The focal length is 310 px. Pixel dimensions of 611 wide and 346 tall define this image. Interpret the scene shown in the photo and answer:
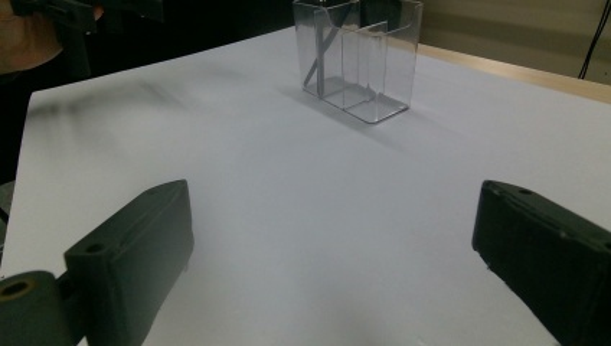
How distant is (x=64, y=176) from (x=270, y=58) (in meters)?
0.326

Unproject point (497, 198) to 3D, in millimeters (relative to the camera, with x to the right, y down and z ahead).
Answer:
(46, 6, 74)

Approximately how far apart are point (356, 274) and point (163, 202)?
13.0 cm

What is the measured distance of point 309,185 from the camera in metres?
0.243

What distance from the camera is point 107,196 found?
256 millimetres

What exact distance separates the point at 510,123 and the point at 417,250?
182 millimetres

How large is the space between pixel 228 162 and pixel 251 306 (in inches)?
5.62

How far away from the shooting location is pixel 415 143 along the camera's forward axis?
274 millimetres

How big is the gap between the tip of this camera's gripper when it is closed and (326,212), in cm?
10.8

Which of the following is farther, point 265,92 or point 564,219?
point 265,92

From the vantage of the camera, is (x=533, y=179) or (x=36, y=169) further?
(x=36, y=169)

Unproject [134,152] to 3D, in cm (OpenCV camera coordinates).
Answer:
(-16.8, -2.2, 30.8)

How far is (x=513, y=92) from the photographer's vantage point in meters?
0.330

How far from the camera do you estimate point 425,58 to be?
0.431 m

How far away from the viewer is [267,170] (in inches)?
10.36

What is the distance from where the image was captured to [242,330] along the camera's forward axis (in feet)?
0.520

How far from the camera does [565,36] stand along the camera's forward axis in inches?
43.24

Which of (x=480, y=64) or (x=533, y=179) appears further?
(x=480, y=64)

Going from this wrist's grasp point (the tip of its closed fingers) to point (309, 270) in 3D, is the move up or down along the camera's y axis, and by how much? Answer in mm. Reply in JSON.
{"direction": "down", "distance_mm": 48}

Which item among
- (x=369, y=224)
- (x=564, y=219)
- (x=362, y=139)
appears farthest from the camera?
(x=362, y=139)

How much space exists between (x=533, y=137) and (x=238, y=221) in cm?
25.4

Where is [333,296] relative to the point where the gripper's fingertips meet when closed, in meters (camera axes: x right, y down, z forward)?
(0.007, 0.058, 0.056)

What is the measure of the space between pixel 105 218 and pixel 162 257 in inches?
7.75

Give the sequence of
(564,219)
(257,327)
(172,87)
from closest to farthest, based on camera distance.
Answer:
(564,219) → (257,327) → (172,87)

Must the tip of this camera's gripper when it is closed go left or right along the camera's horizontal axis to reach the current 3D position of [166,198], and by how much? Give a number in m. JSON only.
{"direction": "left", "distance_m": 0.044}

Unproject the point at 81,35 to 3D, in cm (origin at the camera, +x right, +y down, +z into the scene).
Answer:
(-25.7, -16.0, 35.8)

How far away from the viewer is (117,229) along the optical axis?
0.065 m
